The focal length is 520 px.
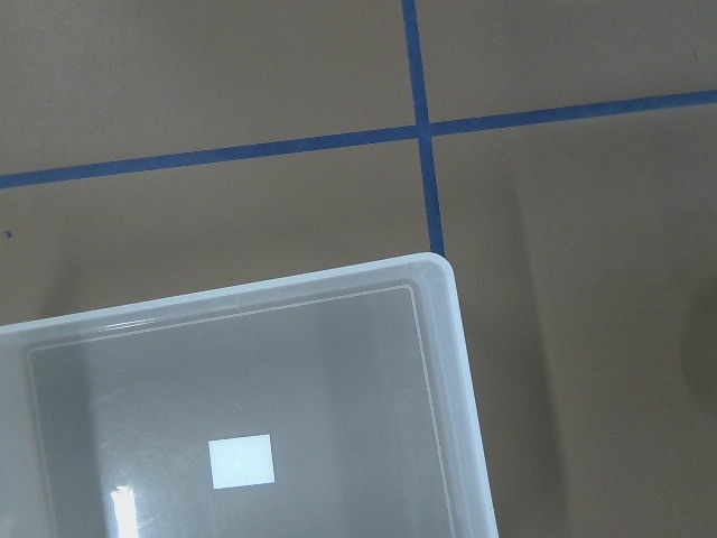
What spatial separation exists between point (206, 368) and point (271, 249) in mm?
101

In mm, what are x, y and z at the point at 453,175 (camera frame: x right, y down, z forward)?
(70, -72, 390)

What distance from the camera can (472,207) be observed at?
38.9cm

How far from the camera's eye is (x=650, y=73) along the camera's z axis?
388 millimetres

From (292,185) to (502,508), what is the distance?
28.4 centimetres

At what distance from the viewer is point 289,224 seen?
392 mm

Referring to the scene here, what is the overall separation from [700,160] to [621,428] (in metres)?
0.21

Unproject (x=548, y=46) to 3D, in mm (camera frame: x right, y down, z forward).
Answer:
(142, -169, 391)

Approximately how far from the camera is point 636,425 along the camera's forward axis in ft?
1.25

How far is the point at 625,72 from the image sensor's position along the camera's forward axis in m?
0.39

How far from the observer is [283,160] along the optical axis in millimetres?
394

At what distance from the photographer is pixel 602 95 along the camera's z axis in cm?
38.9

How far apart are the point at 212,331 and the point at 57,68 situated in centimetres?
23.5

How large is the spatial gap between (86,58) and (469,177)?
307mm

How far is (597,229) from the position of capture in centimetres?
38.6

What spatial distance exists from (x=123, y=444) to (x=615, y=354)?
0.37 m

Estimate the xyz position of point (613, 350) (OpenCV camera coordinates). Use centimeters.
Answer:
(18.7, 5.7, 38.3)

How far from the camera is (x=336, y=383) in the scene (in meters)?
0.39
